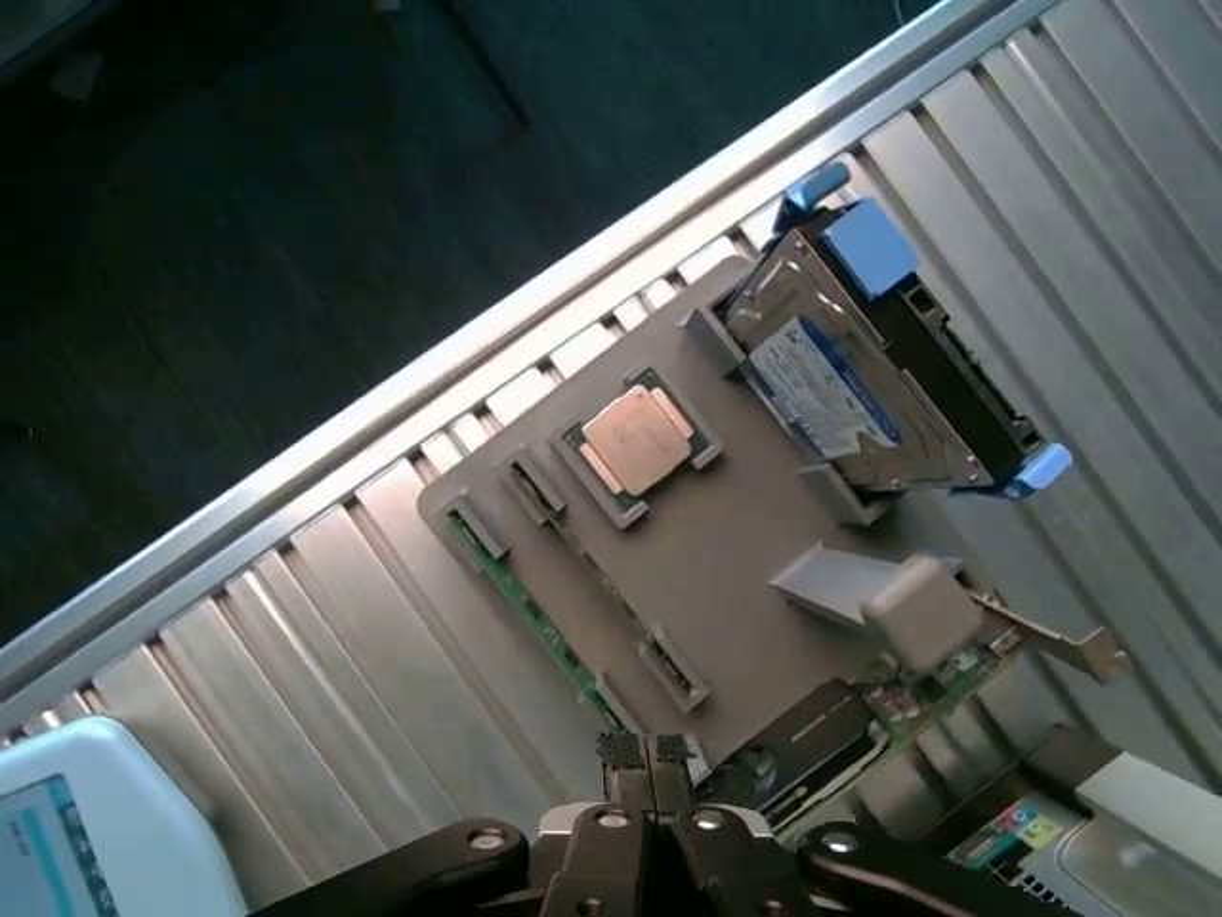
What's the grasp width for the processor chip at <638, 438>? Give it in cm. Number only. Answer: 4.9
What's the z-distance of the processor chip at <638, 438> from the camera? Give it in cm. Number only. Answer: 36.1
